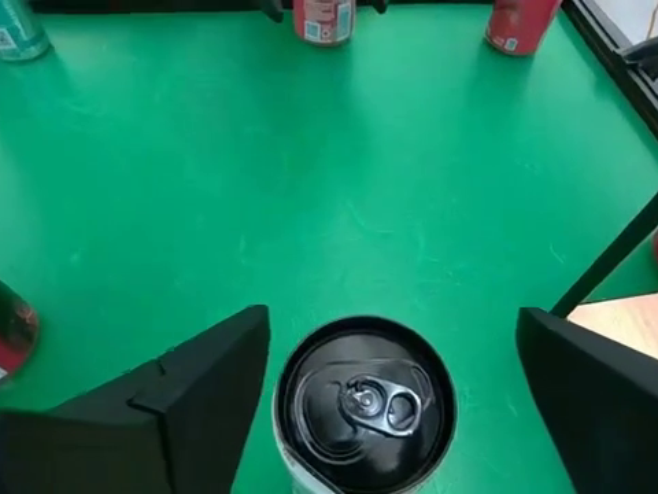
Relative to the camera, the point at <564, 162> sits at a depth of 16.1 inches.
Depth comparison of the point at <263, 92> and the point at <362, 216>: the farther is the point at <263, 92>.
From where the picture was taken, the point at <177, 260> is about 13.4 inches away.
